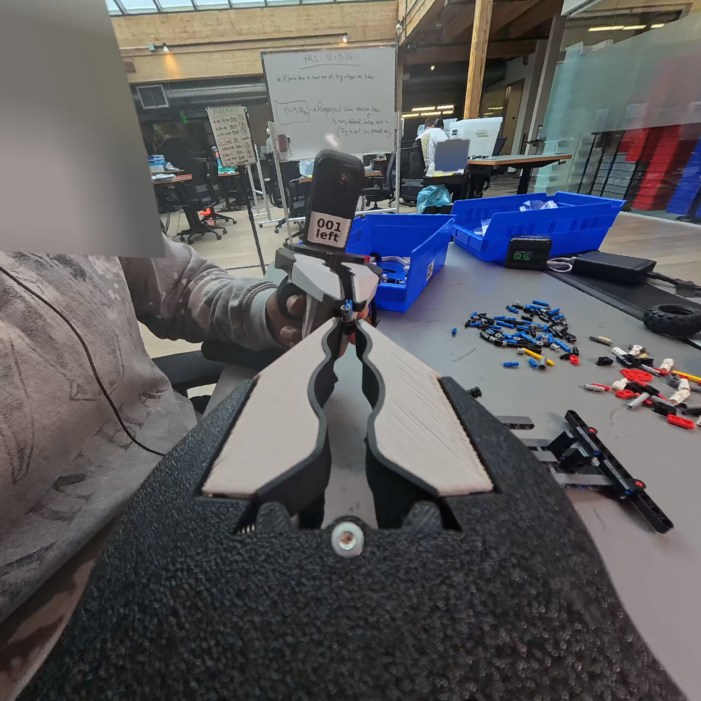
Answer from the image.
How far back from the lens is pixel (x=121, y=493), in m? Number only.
0.204

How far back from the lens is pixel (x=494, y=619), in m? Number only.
0.043

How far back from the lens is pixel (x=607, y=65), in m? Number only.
3.938

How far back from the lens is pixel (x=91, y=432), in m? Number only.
0.206

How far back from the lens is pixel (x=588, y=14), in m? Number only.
4.090

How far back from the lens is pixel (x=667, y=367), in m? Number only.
0.316

